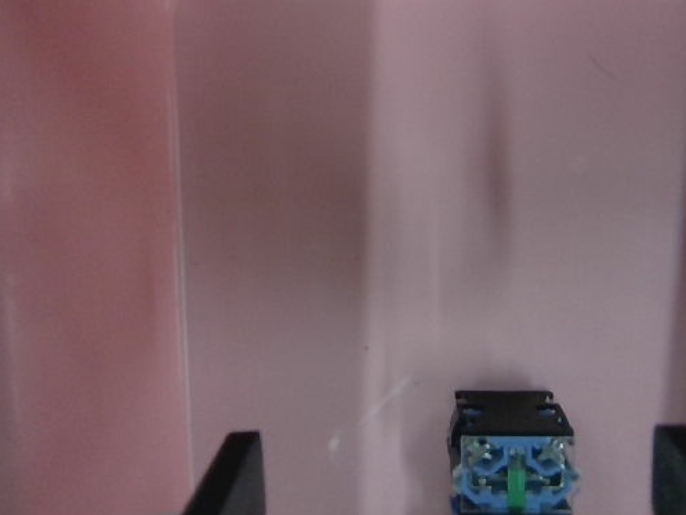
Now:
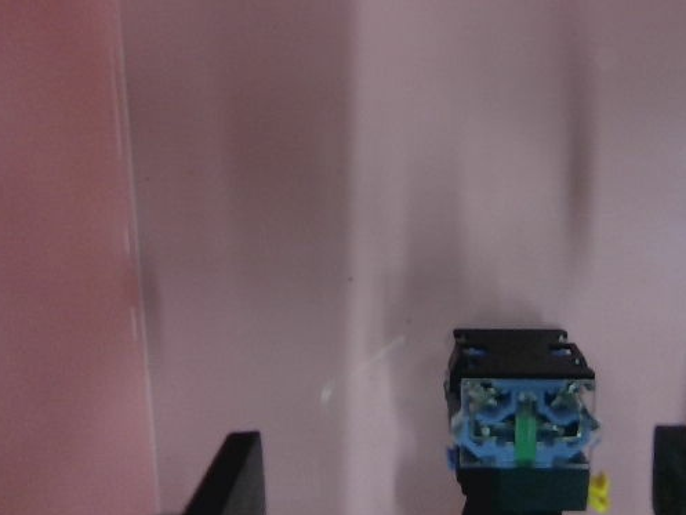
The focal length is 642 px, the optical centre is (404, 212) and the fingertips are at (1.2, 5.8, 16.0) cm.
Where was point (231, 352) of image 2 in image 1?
[260, 411]
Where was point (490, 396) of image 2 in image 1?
[486, 451]
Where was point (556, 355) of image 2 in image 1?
[543, 415]
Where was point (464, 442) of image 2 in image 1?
[464, 491]
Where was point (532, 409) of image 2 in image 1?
[521, 462]
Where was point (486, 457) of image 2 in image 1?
[483, 504]
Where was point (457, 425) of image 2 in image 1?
[458, 476]
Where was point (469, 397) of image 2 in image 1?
[467, 452]
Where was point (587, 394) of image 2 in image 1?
[568, 448]
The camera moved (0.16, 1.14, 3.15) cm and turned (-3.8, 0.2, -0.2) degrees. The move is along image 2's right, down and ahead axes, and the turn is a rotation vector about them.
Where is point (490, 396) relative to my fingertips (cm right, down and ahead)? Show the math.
Match in image 1: (486, 451)
Lens distortion: small
Without the rotation = (486, 451) rotated by (3.8, -0.2, 0.2) degrees = (481, 404)
Shift in x = 481 − 490 = -9 px, too small to triangulate
Depth by eye ≈ 15.5 cm
Right of the camera = (x − centre x) × depth ÷ focal length = (490 − 404) × 15.5 ÷ 642 = 2.1 cm
Down from the camera = (y − centre y) × depth ÷ focal length = (396 − 212) × 15.5 ÷ 642 = 4.4 cm
From the fingertips = (right, down, depth) − fingertips = (2.1, 4.4, 15.5) − (1.2, 5.8, 16.0) = (0.9, -1.4, -0.5) cm
Between the fingers? maybe
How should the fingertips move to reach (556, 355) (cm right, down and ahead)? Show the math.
Match in image 1: (543, 415)
Lens distortion: small
Without the rotation = (543, 415) rotated by (3.8, -0.2, 0.2) degrees = (537, 369)
Shift in x = 537 − 556 = -19 px
Pixels from centre = 537 − 404 = 133 px
Depth = (focal length × move right − pixels from centre × move ahead) ÷ shift = (642 × 0.16 − 133 × 3.15) ÷ (-19) = (102.72 − 418.95) ÷ (-19) = -316.23 ÷ (-19) = 16.6 cm
Right of the camera = (x − centre x) × depth ÷ focal length = (556 − 404) × 16.6 ÷ 642 = 3.9 cm
Down from the camera = (y − centre y) × depth ÷ focal length = (355 − 212) × 16.6 ÷ 642 = 3.7 cm
From the fingertips = (right, down, depth) − fingertips = (3.9, 3.7, 16.6) − (1.2, 5.8, 16.0) = (2.7, -2.1, 0.6) cm
Between the fingers? no
